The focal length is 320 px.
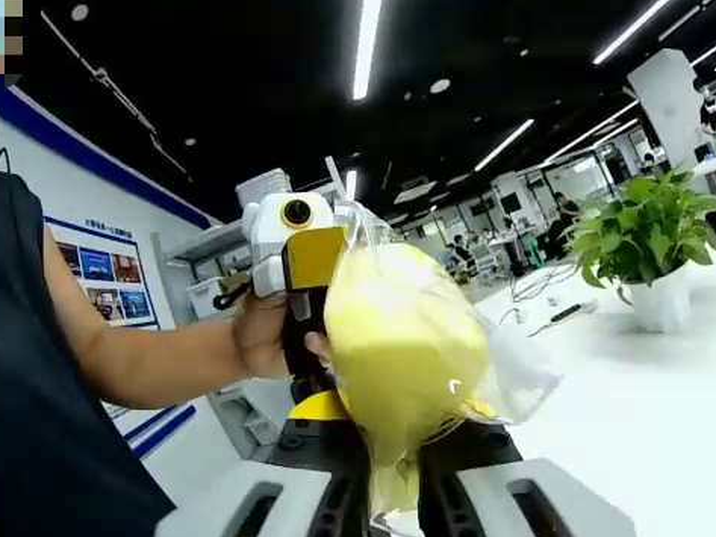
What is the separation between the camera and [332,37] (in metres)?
1.95

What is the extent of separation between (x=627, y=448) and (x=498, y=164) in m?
5.77

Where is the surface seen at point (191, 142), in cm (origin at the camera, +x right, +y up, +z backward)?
(-163.5, 115.9, -260.0)

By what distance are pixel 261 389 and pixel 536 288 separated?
1279 millimetres

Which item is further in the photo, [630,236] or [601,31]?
[601,31]

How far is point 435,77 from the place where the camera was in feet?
9.19

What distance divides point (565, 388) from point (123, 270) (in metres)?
2.27

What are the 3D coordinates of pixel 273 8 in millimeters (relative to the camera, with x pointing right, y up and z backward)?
(-620, 1673, -1521)

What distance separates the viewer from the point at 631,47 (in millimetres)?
2357

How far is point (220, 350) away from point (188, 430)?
194.7 cm

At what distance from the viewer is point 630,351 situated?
448 mm

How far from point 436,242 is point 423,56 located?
357.4 centimetres

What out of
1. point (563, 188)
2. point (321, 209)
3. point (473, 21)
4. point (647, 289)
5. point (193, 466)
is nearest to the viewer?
point (321, 209)

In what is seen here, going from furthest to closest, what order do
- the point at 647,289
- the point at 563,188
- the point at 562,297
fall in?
the point at 563,188 > the point at 562,297 > the point at 647,289

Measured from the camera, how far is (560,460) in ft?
1.06

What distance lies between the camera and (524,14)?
1930 millimetres

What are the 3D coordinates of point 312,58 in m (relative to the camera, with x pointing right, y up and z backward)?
(-0.409, 1.657, -2.128)

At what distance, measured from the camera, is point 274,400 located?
121.8 centimetres

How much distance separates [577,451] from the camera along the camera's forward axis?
1.049 feet

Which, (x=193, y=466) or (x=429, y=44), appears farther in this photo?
(x=429, y=44)

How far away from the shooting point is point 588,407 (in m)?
0.40

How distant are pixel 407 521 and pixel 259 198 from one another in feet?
7.55

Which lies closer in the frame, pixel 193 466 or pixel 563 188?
pixel 193 466
